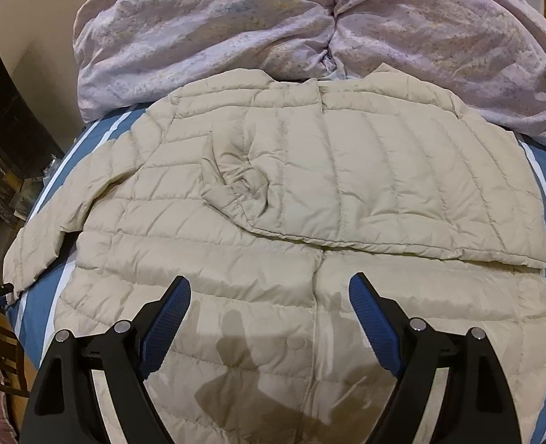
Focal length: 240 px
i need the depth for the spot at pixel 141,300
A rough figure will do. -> It's roughly 6 inches from the lens.
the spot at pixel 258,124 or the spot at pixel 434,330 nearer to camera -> Looks like the spot at pixel 434,330.
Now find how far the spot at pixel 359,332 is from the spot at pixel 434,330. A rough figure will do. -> Around 3 inches.
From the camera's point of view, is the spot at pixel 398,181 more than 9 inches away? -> nope
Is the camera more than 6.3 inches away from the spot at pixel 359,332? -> nope
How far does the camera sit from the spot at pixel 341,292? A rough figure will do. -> I'd say 6 inches.
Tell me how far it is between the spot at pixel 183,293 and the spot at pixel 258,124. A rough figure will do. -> It's about 8 inches.
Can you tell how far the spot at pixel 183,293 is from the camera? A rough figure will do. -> Estimated at 4 inches.
